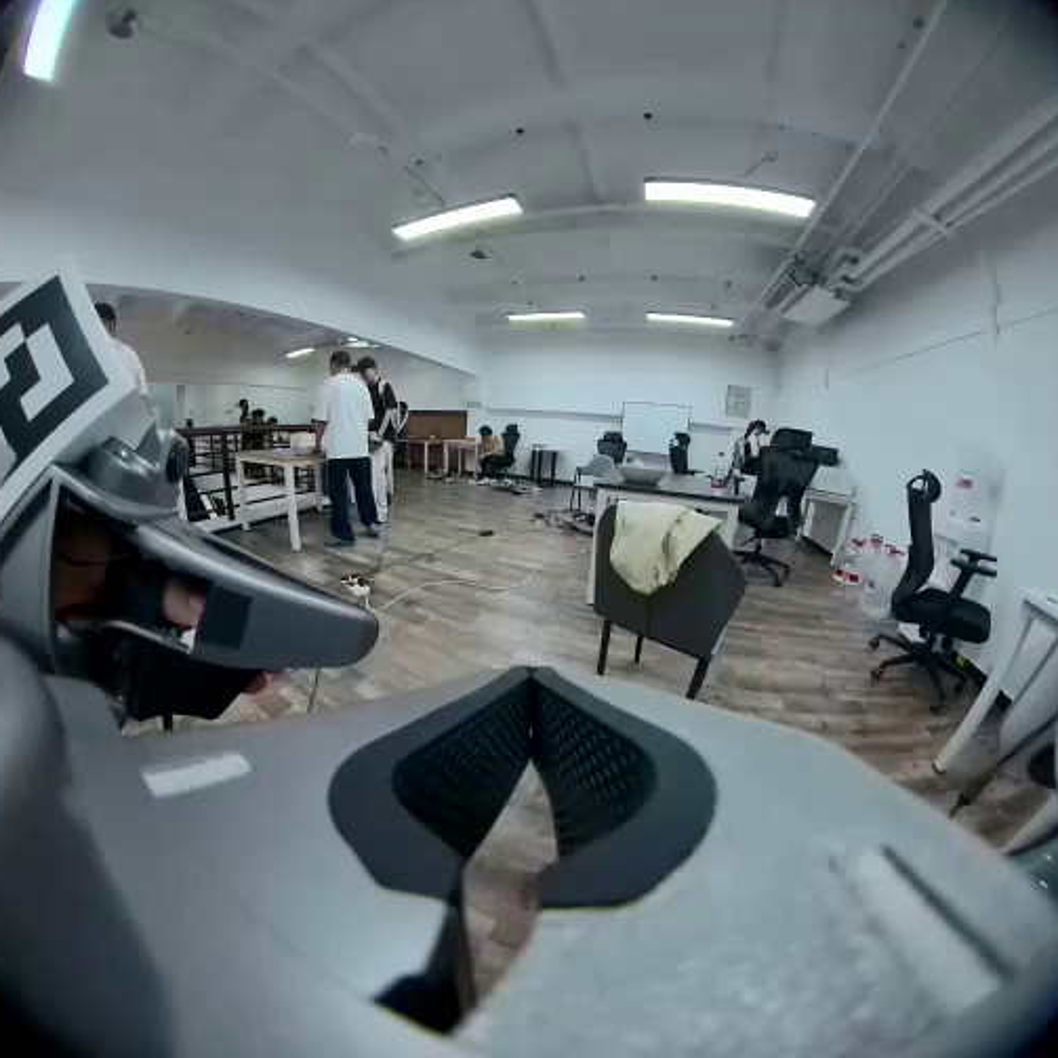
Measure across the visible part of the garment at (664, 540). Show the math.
True span: about 20.2 cm
Endpoints: (658, 588), (670, 502)
Apparent span = sqrt((670 - 658)^2 + (588 - 502)^2) = 87 px
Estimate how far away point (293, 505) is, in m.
2.060
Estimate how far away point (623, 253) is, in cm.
331.0
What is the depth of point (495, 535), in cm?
298.2
